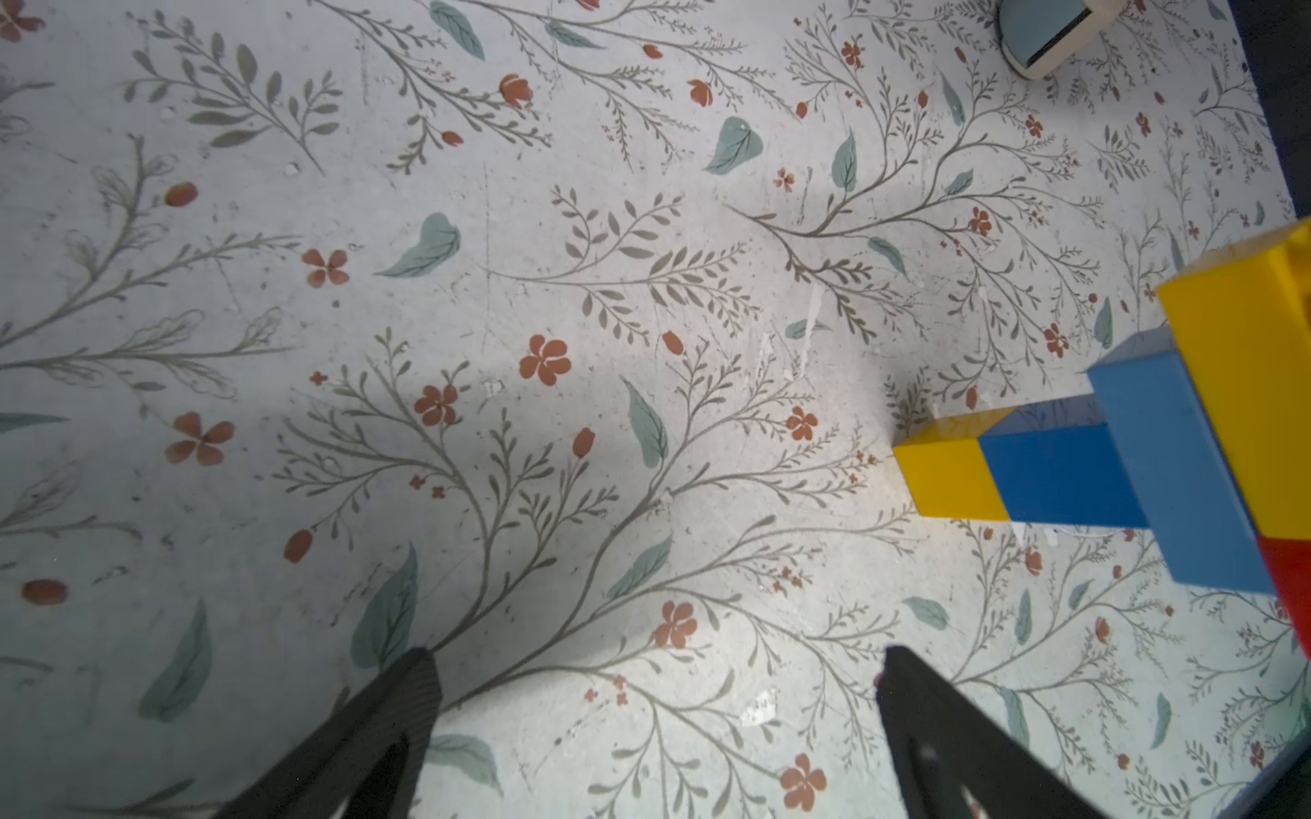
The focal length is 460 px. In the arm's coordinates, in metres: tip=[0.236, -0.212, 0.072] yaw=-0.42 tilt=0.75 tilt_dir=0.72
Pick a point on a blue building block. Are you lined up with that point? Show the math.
Blue building block: pixel (1049, 450)
Where the gripper would land if lowered vertically: (590, 610)
Gap right in the picture ~ 0.137 m
Gap up in the picture ~ 0.047 m
Picture right, in the arm's axes = (cos(yaw), sin(yaw)) = (cos(-0.42), sin(-0.42)) = (0.913, -0.408)
Picture up, in the arm's axes = (-sin(yaw), cos(yaw)) = (0.408, 0.913)
Move = gap right * picture right + gap up * picture up = 0.137 * (0.913, -0.408) + 0.047 * (0.408, 0.913) = (0.144, -0.013) m
Target = tip + move = (0.236, -0.212) + (0.144, -0.013) = (0.380, -0.225) m
Distance to move = sqrt(0.144**2 + (-0.013)**2) = 0.145 m
Lined up (within 0.02 m)? 0.145 >= 0.02, so no
